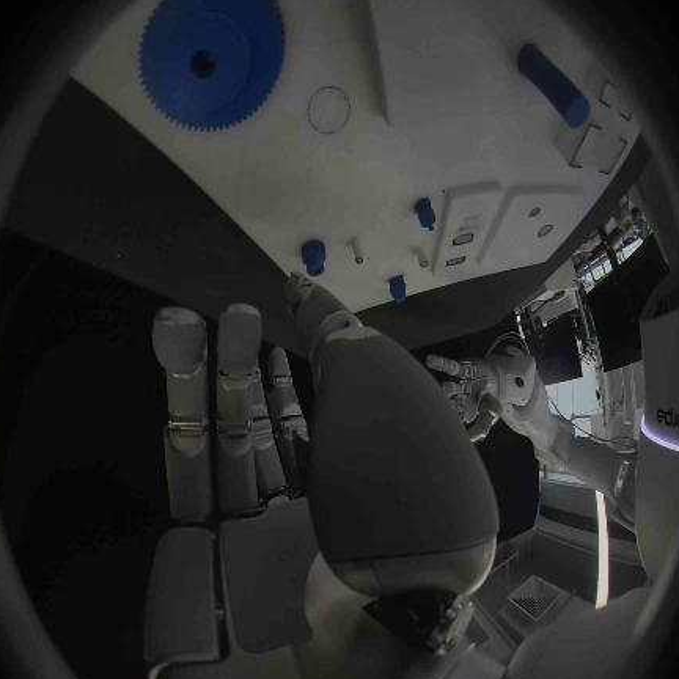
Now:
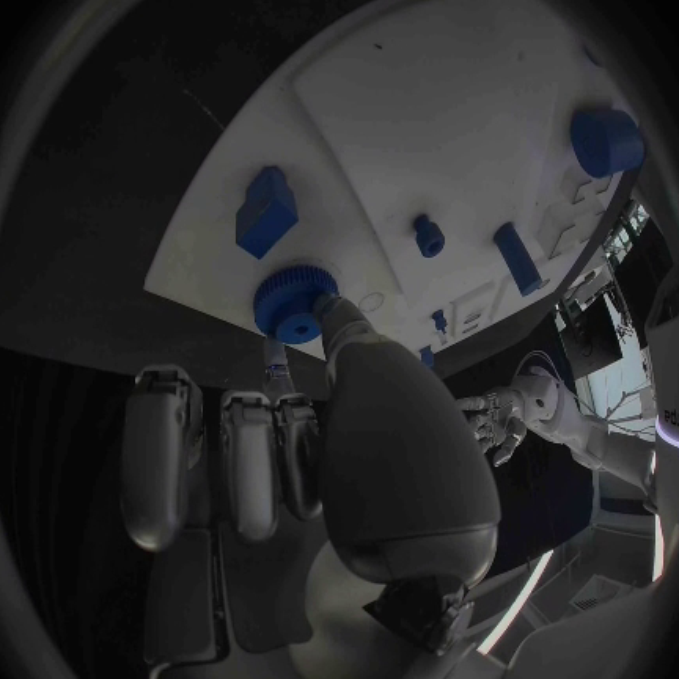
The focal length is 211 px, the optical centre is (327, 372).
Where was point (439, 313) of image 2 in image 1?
[425, 202]
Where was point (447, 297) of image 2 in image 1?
[440, 177]
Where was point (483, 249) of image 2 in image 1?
[504, 73]
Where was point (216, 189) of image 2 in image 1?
out of view
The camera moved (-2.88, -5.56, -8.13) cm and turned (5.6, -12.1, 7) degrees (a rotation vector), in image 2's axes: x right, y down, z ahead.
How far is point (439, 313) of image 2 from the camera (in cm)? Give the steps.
In image 1: (425, 202)
Lens distortion: too large to triangulate
Depth: about 21.2 cm
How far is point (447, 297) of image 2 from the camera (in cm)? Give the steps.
In image 1: (440, 177)
Lens distortion: too large to triangulate
Depth: about 19.4 cm
